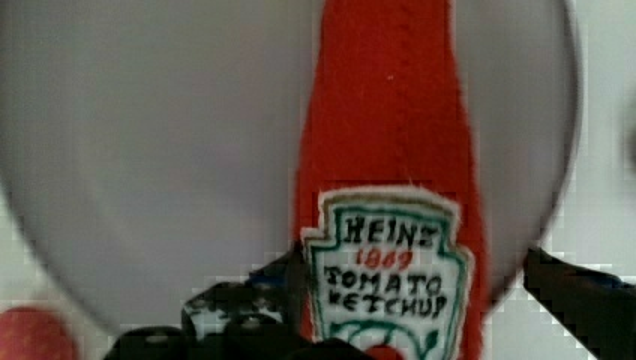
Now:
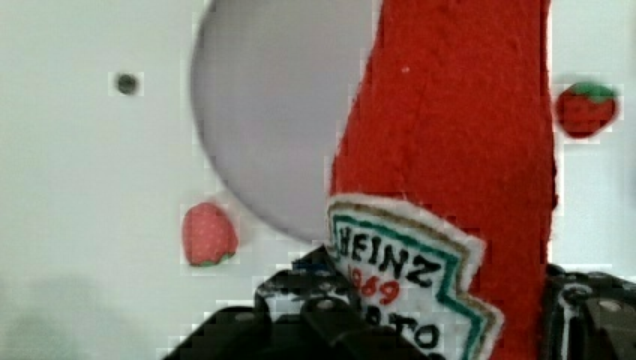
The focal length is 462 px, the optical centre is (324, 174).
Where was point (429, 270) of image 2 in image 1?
moved
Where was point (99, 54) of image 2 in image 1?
out of view
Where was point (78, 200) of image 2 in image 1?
out of view
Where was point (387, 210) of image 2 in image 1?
moved
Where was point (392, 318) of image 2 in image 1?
moved
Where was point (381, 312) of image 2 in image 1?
moved
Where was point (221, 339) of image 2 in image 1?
on the gripper
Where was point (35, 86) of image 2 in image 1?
out of view
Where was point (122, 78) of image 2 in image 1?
out of view
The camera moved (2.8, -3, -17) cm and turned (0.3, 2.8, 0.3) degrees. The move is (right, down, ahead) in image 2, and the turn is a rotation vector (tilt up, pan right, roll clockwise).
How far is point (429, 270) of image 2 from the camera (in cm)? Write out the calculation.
In image 1: it moved, so can't triangulate
Estimated depth ~ 10.8 cm
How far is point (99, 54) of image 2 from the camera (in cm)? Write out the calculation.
In image 1: out of view, so can't triangulate
Estimated depth ~ 36.5 cm
